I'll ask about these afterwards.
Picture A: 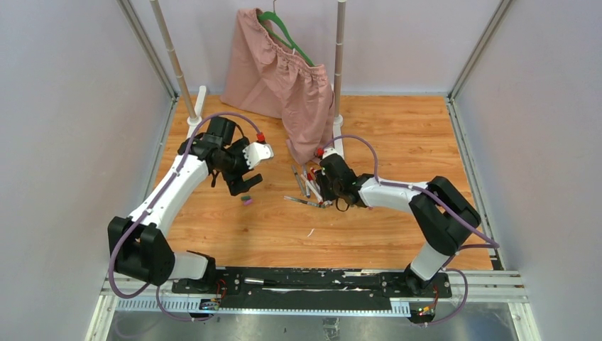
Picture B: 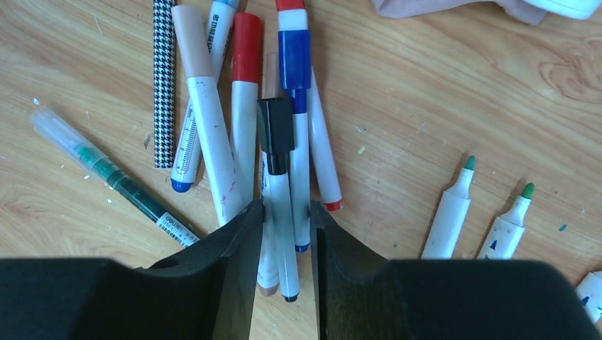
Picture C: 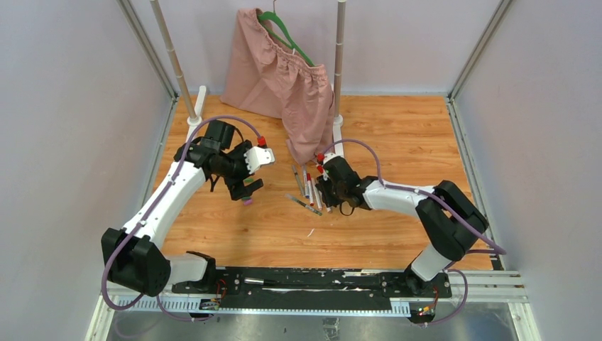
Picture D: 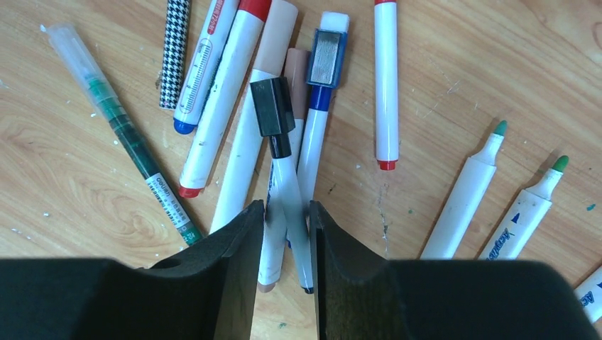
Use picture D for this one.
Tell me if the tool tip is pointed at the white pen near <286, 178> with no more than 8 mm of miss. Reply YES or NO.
NO
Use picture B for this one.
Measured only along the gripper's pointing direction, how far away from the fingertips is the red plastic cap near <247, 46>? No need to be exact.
51 mm
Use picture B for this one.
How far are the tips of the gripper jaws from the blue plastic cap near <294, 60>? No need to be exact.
68 mm
